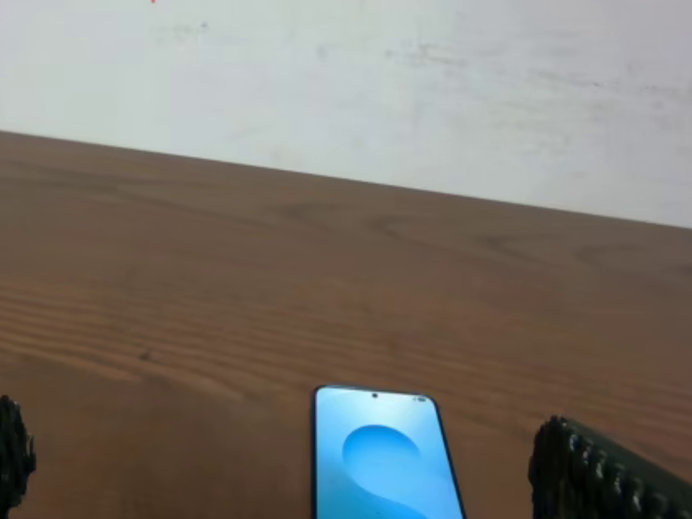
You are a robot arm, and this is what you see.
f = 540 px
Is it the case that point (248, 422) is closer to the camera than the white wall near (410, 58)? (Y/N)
Y
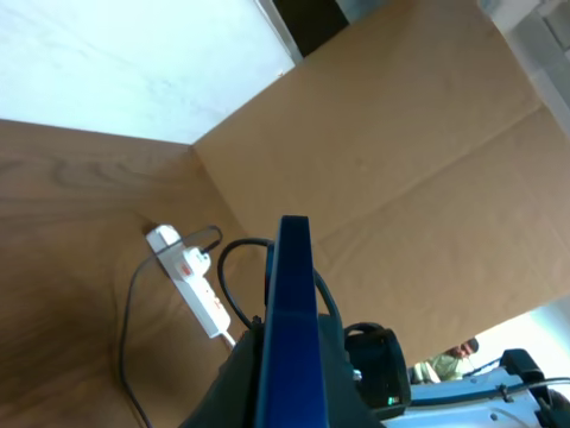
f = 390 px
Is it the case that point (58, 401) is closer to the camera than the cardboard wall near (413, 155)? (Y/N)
Y
